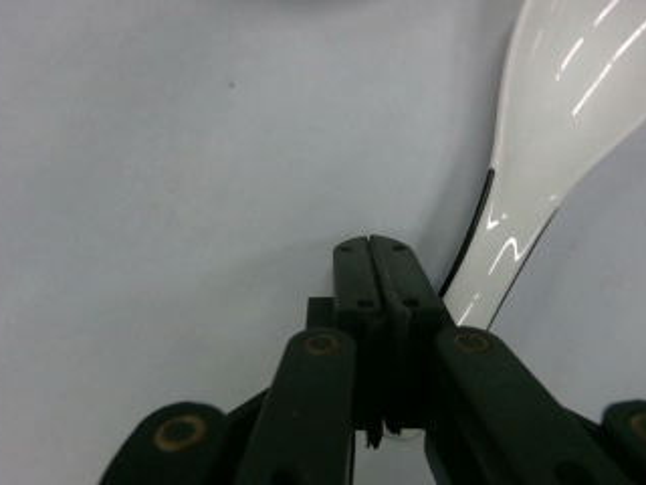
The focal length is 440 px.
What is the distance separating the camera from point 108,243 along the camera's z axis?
0.349 ft

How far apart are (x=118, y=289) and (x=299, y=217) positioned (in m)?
0.047

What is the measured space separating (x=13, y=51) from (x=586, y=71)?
5.11 inches

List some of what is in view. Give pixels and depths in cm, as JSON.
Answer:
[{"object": "white ceramic spoon", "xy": [570, 122], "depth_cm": 10.9}]

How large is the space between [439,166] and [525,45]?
3.5cm

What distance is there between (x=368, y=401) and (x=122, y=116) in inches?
3.35

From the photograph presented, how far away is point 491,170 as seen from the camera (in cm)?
10.9

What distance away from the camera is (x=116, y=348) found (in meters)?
0.108

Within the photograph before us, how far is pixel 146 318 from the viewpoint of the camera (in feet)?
0.353

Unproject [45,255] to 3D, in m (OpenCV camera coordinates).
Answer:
(-0.066, 0.003, 0.106)

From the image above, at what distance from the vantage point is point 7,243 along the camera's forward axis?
105mm

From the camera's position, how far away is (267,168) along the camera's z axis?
0.350ft

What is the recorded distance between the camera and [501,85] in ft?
0.354

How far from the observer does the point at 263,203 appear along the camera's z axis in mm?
107

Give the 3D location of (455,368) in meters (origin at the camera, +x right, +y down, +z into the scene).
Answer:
(0.019, 0.018, 0.063)
